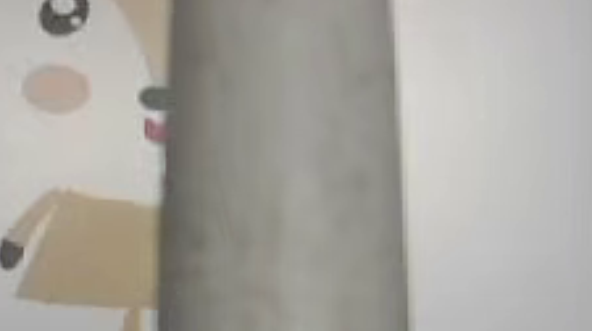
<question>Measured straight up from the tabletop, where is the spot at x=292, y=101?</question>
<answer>Measured up from the tabletop, the spot at x=292, y=101 is at 18.5 centimetres.</answer>
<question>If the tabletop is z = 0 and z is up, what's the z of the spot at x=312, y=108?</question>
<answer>The spot at x=312, y=108 is 18.5 centimetres above the tabletop.</answer>
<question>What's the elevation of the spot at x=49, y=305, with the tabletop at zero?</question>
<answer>The spot at x=49, y=305 is 0.0 centimetres above the tabletop.</answer>
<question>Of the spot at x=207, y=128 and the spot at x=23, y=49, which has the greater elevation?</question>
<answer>Of the spot at x=207, y=128 and the spot at x=23, y=49, the spot at x=207, y=128 is higher.</answer>
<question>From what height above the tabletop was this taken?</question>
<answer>The camera is 27.7 centimetres above the tabletop.</answer>
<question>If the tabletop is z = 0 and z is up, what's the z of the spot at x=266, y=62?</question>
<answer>The spot at x=266, y=62 is 18.4 centimetres above the tabletop.</answer>
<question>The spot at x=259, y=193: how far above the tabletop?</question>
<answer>Relative to the tabletop, the height of the spot at x=259, y=193 is 18.5 centimetres.</answer>
